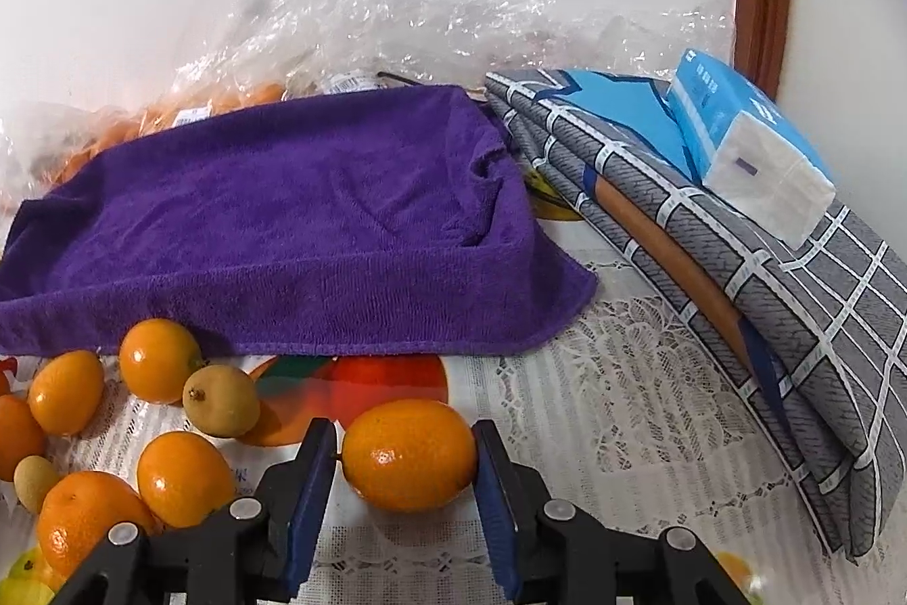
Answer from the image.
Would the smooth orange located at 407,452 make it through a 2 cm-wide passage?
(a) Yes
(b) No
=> b
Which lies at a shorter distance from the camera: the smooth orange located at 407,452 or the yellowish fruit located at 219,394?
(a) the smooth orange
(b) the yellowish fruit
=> a
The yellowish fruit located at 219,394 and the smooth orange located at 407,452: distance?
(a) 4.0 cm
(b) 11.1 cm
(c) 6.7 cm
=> c
